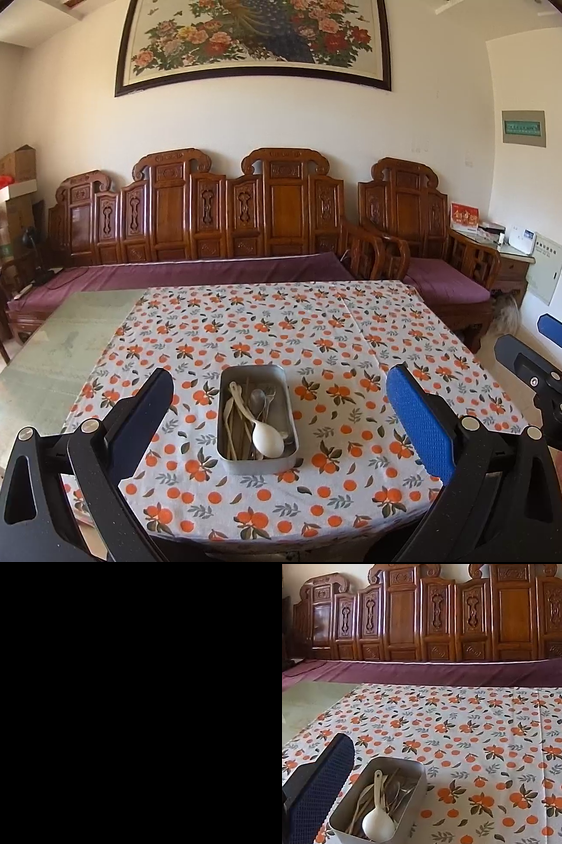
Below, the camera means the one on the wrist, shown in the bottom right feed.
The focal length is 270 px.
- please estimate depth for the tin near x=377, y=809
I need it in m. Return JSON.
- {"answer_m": 0.44}
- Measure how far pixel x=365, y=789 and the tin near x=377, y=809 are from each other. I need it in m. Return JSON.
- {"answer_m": 0.08}
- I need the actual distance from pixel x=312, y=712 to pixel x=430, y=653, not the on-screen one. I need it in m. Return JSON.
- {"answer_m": 0.92}
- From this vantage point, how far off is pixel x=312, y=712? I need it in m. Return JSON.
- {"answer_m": 0.92}
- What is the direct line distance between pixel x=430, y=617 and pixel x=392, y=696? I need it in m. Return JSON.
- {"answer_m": 0.82}
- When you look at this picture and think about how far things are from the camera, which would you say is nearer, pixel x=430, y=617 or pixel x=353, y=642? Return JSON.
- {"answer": "pixel x=430, y=617"}
